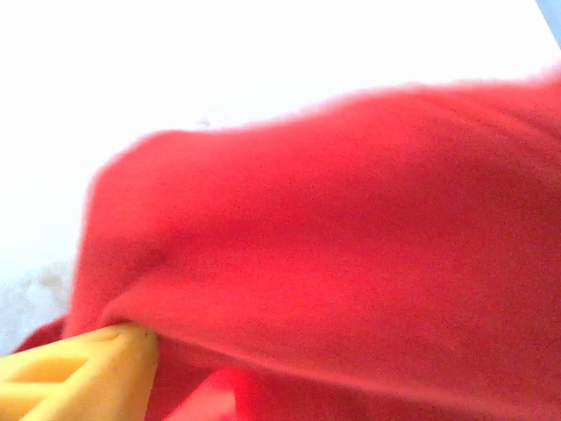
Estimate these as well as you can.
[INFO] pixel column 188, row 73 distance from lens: 10.5 inches
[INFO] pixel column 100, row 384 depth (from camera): 2.6 inches
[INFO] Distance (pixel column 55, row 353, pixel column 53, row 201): 6.4 inches
